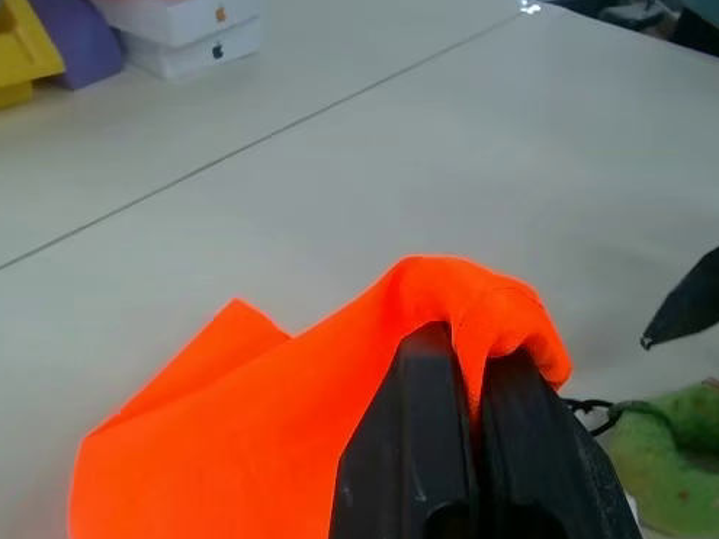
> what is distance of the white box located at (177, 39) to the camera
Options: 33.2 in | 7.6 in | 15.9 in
15.9 in
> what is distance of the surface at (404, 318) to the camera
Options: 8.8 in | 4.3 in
4.3 in
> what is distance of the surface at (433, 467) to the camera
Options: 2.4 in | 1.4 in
2.4 in
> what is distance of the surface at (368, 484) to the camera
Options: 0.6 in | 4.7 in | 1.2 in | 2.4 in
2.4 in
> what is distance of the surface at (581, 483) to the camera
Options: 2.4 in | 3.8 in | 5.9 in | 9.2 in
2.4 in
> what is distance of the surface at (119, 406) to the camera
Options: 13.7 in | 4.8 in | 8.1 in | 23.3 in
8.1 in
